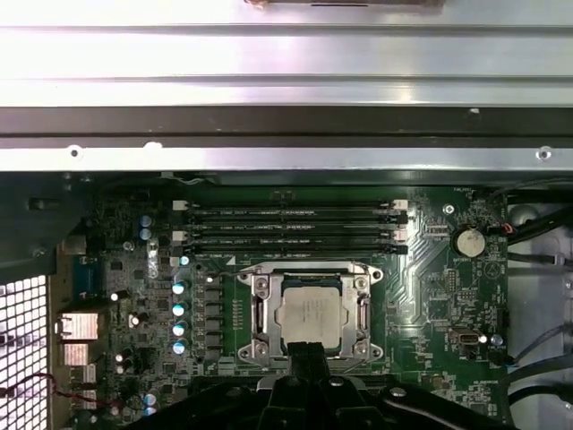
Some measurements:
**How much distance separates the camera from the surface at x=414, y=239?**
About 25.3 cm

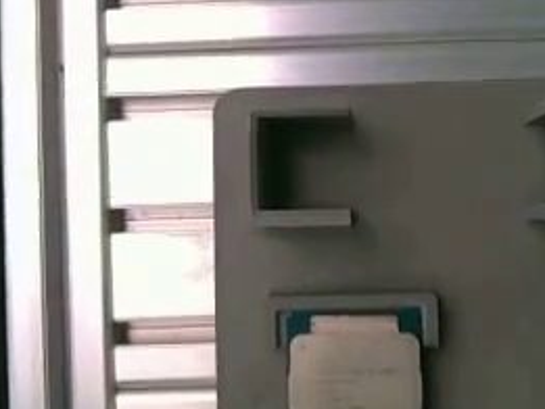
**How much distance separates the camera from the surface at x=184, y=197?**
About 29.9 cm

